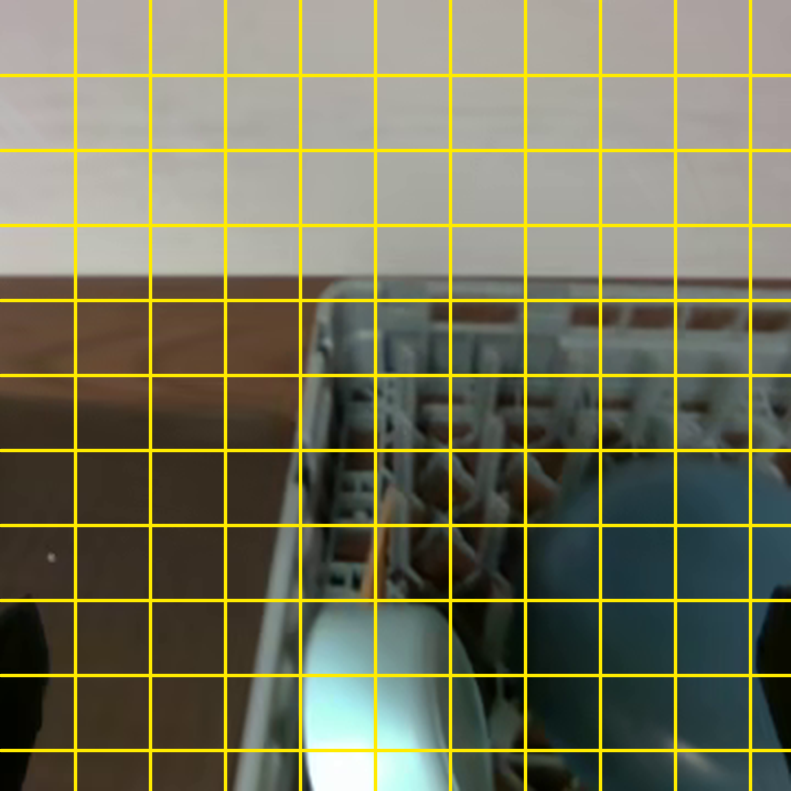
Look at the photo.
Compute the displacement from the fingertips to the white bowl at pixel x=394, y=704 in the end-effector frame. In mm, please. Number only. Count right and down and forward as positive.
-2, 154, 129
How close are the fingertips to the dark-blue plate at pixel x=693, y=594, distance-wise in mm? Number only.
283
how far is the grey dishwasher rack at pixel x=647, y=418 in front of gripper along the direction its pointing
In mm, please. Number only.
375
